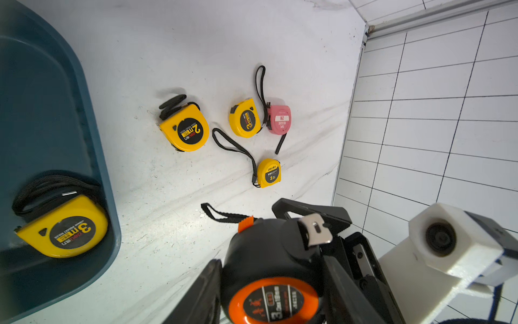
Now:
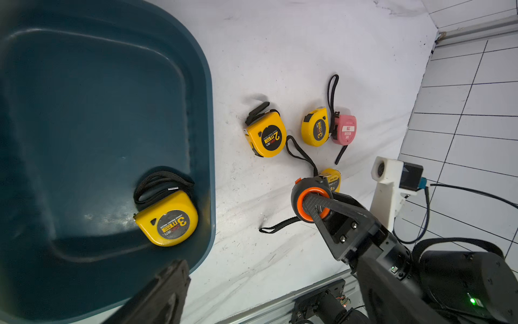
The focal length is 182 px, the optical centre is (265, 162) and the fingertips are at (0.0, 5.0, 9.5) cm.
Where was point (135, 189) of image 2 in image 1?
[14, 198]
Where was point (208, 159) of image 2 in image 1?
[97, 162]
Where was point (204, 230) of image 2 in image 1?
[110, 238]
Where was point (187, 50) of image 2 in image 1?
[50, 37]
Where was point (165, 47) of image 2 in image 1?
[30, 35]
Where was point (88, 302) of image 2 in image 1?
out of view
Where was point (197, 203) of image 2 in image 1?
[106, 206]
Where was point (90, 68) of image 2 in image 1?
out of view
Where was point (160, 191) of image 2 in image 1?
[53, 197]
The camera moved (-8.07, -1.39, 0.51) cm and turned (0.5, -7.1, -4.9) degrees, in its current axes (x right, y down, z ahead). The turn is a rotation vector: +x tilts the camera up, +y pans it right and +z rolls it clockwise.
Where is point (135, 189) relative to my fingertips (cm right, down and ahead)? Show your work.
In image 1: (14, 198)
Lens distortion: small
Without the rotation = (14, 198) rotated by (-0.5, 7.1, 4.9) degrees = (68, 177)
Parallax in x = 68 - 135 = -67 px
Pixels from centre = 68 - 265 = -197 px
Depth = (focal length * move right - pixels from centre * move ahead) / parallax = (182 * (-8.07) - (-197) * 0.51) / (-67) = (-1468.74 - (-100.47)) / (-67) = -1368.27 / (-67) = 20.4 cm
Right of the camera ≈ -14.7 cm
Down from the camera ≈ 2.8 cm
Offset = (right, down, depth) - fingertips = (-14.7, 2.8, 20.4) - (0.0, 5.0, 9.5) = (-14.7, -2.2, 10.9) cm
Between the fingers? no
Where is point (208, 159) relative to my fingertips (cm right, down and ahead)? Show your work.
In image 1: (97, 162)
Lens distortion: small
Without the rotation = (97, 162) rotated by (-0.5, 7.1, 4.9) degrees = (135, 151)
Parallax in x = 135 - 208 = -73 px
Pixels from centre = 135 - 265 = -130 px
Depth = (focal length * move right - pixels from centre * move ahead) / parallax = (182 * (-8.07) - (-130) * 0.51) / (-73) = (-1468.74 - (-66.3)) / (-73) = -1402.44 / (-73) = 19.2 cm
Right of the camera = (x - centre x) * depth / focal length = (208 - 265) * 19.2 / 182 = -6.0 cm
Down from the camera = (y - centre y) * depth / focal length = (159 - 162) * 19.2 / 182 = -0.3 cm
Offset = (right, down, depth) - fingertips = (-6.0, -0.3, 19.2) - (0.0, 5.0, 9.5) = (-6.0, -5.3, 9.7) cm
Between the fingers? no
